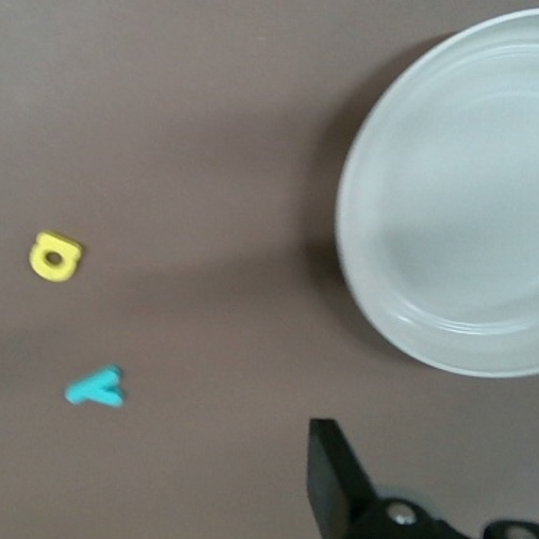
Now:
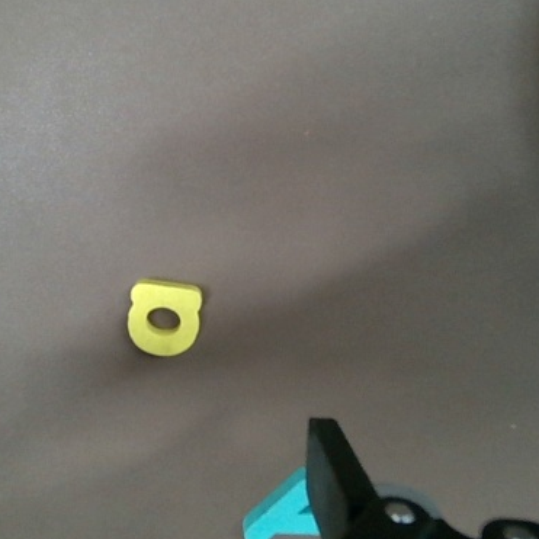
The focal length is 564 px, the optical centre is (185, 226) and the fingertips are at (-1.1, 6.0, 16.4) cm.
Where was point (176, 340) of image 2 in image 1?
[58, 273]
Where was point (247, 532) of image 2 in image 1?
[68, 393]
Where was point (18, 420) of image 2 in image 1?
out of view
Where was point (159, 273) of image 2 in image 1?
[58, 229]
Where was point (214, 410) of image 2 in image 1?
[69, 319]
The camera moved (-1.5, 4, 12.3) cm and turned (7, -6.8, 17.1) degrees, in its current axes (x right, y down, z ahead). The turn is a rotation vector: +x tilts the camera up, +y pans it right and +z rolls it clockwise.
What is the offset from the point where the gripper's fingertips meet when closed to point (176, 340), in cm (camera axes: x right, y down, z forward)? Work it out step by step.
Match in image 1: (58, 273)
Lens distortion: small
Without the rotation = (58, 273) rotated by (-7, 6.8, -17.1) degrees = (154, 367)
Disparity in y = 367 - 340 = 27 px
Pixels from centre = 367 - 226 = 141 px
Depth = (focal length × move down - pixels from centre × move ahead) / disparity = (564 × 4 - 141 × 12.3) / 27 = (2256 - 1734.3) / 27 = 521.7 / 27 = 19.3 cm
Right of the camera = (x - centre x) × depth / focal length = (176 - 185) × 19.3 / 564 = -0.3 cm
Down from the camera = (y - centre y) × depth / focal length = (340 - 226) × 19.3 / 564 = 3.9 cm
From the fingertips = (right, down, depth) - fingertips = (-0.3, 3.9, 19.3) - (-1.1, 6.0, 16.4) = (0.8, -2.1, 2.9) cm
If I closed now, would that point be between the fingertips? no
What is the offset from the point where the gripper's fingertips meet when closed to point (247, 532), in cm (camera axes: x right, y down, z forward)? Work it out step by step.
Match in image 1: (68, 393)
Lens distortion: small
Without the rotation = (68, 393) rotated by (-7, 6.8, -17.1) degrees = (198, 486)
Disparity in x = 198 - 247 = -49 px
Pixels from centre = 198 - 185 = 13 px
Depth = (focal length × move right - pixels from centre × move ahead) / disparity = (564 × (-1.5) - 13 × 12.3) / (-49) = (-846 - 159.9) / (-49) = -1005.9 / (-49) = 20.5 cm
Right of the camera = (x - centre x) × depth / focal length = (247 - 185) × 20.5 / 564 = 2.3 cm
Down from the camera = (y - centre y) × depth / focal length = (532 - 226) × 20.5 / 564 = 11.1 cm
From the fingertips = (right, down, depth) - fingertips = (2.3, 11.1, 20.5) - (-1.1, 6.0, 16.4) = (3.4, 5.1, 4.1) cm
If I closed now, would that point be between the fingertips? no
